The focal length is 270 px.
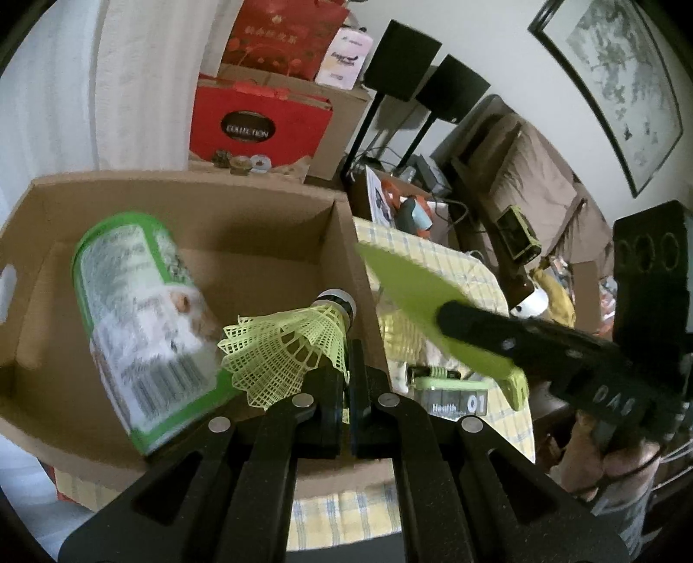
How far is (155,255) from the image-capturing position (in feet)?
0.46

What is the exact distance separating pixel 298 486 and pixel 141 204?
0.26 metres

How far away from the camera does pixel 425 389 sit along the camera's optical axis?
0.782ft

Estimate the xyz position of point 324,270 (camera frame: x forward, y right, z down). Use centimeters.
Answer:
(27.2, -2.1, -0.9)

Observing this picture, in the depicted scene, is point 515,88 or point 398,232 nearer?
point 398,232

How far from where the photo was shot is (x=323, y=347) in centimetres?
12.6

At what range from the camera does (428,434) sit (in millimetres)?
63

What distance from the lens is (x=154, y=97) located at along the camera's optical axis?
0.23 meters

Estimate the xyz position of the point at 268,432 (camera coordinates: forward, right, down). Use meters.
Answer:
(0.064, -0.021, 0.043)

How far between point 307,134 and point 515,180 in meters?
0.77

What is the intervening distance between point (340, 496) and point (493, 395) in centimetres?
24.9

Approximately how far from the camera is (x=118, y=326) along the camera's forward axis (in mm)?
102

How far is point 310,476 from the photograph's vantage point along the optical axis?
0.354 ft

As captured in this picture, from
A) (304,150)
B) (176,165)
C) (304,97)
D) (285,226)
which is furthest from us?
(304,150)

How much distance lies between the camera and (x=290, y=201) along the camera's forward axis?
231 mm

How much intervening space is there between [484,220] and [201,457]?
0.84 m

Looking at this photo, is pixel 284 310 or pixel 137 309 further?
pixel 284 310
